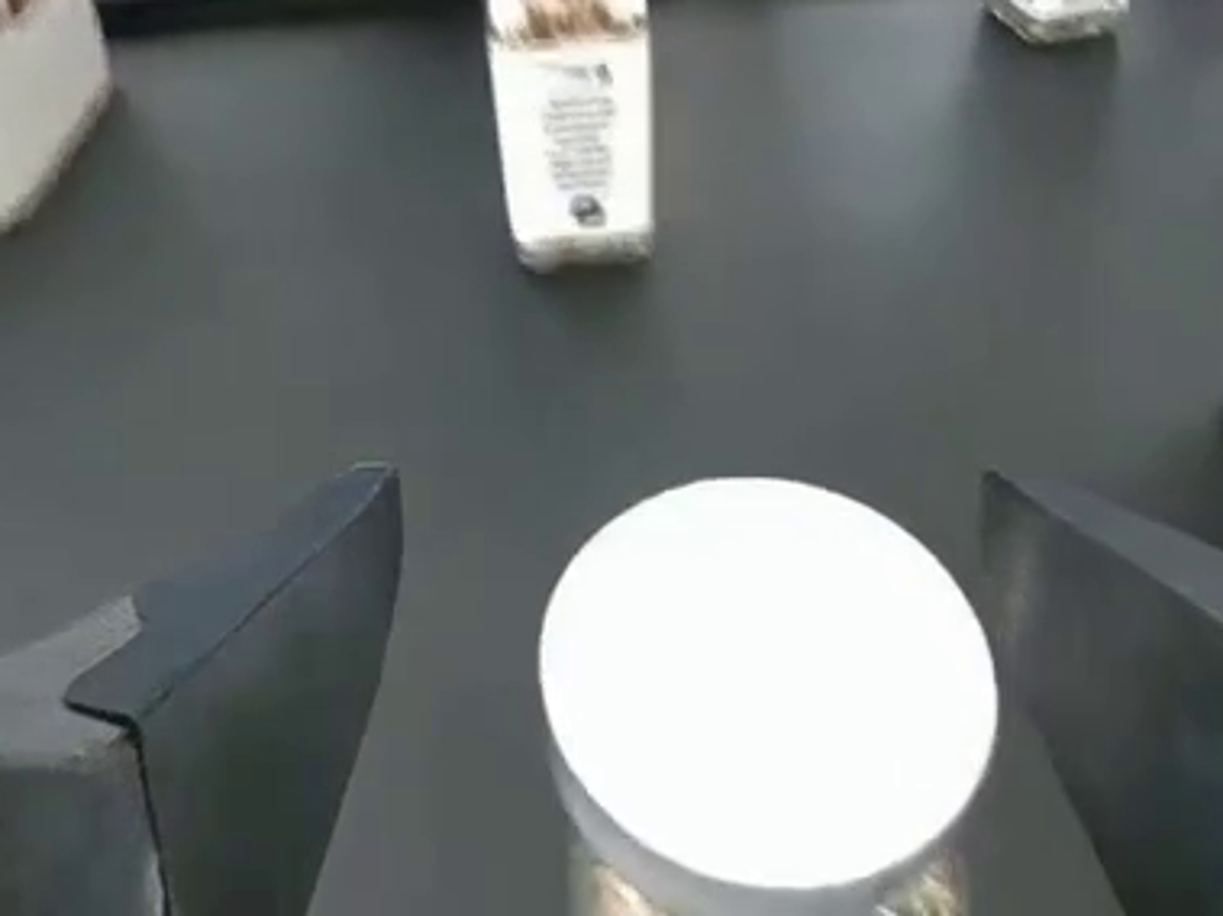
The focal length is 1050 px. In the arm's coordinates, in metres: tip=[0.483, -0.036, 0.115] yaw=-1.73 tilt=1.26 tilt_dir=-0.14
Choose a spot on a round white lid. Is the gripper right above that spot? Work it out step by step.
Round white lid: at (763, 653)
Where the gripper would land: (692, 566)
Offset right in the picture ~ 0.007 m
Offset up in the picture ~ -0.010 m
Picture right, in the arm's axes = (cos(yaw), sin(yaw)) = (cos(-1.73), sin(-1.73)) = (-0.159, -0.987)
Picture up, in the arm's axes = (-sin(yaw), cos(yaw)) = (0.987, -0.159)
Move = offset right * picture right + offset up * picture up = 0.007 * (-0.159, -0.987) + (-0.010) * (0.987, -0.159) = (-0.011, -0.005) m
New position = tip + move = (0.483, -0.036) + (-0.011, -0.005) = (0.472, -0.041) m
Distance to move = sqrt((-0.011)**2 + (-0.005)**2) = 0.012 m
Lined up (within 0.02 m)? 0.012 < 0.02, so yes
